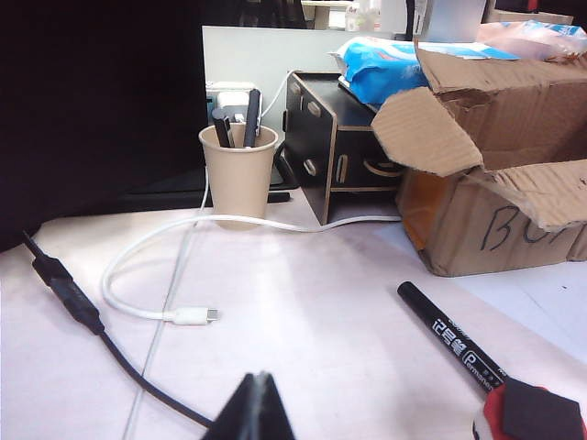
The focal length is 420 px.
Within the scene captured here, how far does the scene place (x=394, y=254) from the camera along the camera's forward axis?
0.408 meters

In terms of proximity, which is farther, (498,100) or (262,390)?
(498,100)

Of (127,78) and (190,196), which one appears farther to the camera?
(190,196)

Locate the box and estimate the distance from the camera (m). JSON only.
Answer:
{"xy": [495, 211], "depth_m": 0.337}

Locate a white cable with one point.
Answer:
(191, 316)

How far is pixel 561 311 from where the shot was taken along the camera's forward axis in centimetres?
35.0

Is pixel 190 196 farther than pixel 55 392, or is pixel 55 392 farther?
pixel 190 196

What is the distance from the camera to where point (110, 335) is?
300 millimetres

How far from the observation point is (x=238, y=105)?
0.521 m

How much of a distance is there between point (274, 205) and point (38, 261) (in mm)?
238

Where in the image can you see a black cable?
(74, 303)

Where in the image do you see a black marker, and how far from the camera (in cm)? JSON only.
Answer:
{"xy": [449, 335], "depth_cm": 30.0}

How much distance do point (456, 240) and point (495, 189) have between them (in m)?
0.078

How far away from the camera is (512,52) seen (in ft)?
1.606

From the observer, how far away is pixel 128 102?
0.346m

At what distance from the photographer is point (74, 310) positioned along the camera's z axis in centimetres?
30.1

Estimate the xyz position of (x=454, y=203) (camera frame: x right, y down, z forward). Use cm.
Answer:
(12.0, -1.4, 32.7)

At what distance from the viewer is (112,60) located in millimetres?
321

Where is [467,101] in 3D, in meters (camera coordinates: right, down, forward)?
(0.146, -0.106, 0.368)

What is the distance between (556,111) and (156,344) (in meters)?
0.402

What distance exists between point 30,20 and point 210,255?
0.222 metres
